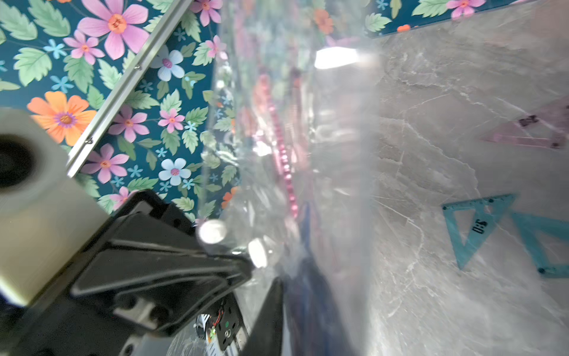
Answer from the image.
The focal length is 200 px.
the teal triangular ruler @ (484,220) depth: 245 millimeters
side shift to align with the teal triangular ruler @ (484,220): 234 millimeters right
